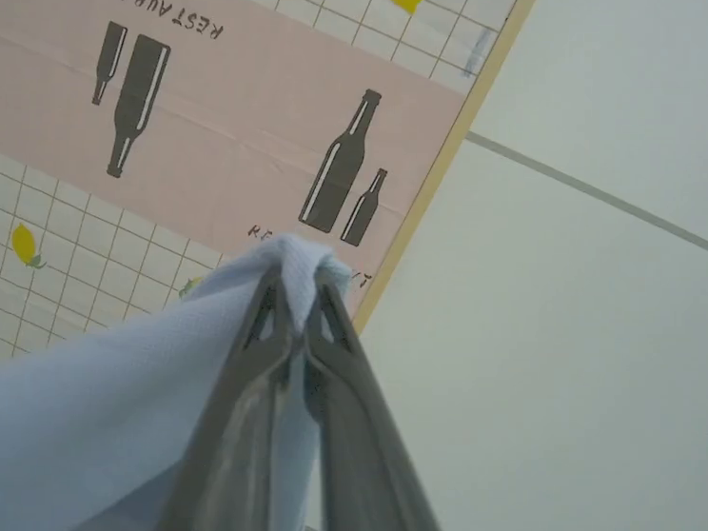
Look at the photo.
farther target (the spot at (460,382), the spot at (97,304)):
spot at (460,382)
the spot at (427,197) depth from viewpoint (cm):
60.1
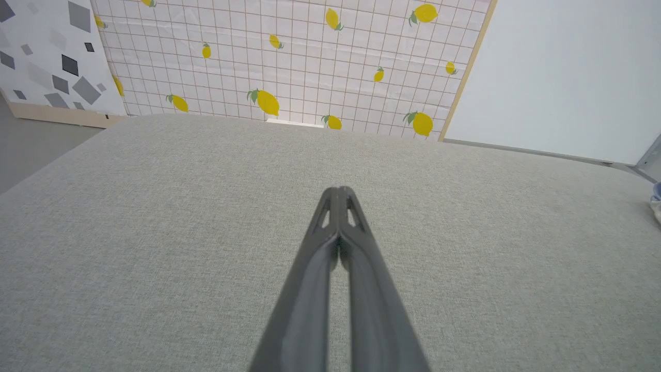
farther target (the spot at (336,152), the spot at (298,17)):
spot at (298,17)
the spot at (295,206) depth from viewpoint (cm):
26.9
